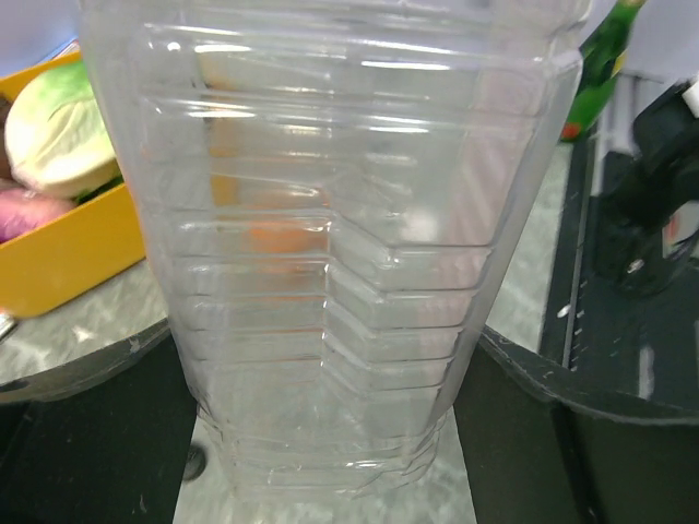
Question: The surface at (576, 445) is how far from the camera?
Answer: 6.6 cm

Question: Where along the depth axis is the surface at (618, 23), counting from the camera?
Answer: 45.0 cm

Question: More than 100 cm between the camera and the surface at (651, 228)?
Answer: no

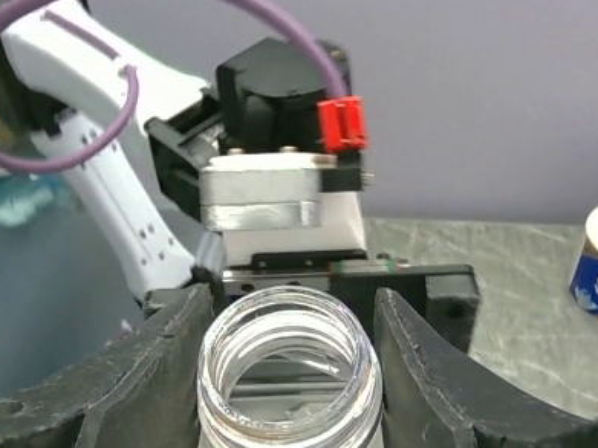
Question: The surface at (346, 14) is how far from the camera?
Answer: 70.5 cm

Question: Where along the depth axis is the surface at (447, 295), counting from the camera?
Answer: 23.7 cm

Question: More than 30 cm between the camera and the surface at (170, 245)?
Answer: yes

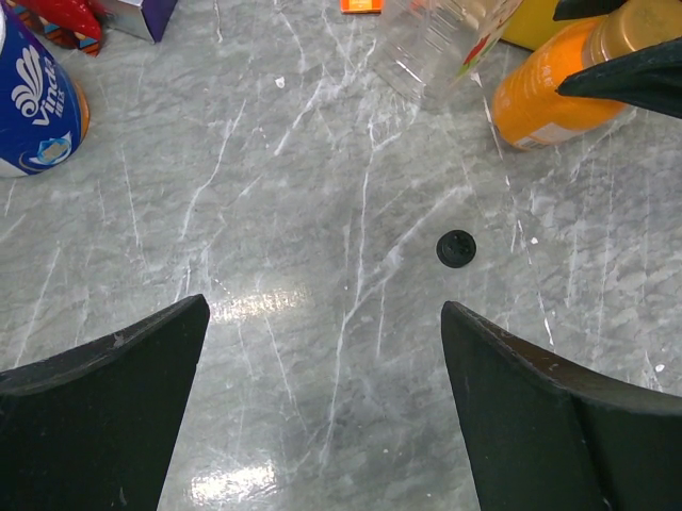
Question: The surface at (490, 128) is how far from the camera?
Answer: 37.0 cm

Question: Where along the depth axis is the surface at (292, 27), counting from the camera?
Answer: 37.7 cm

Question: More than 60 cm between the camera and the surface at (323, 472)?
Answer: no

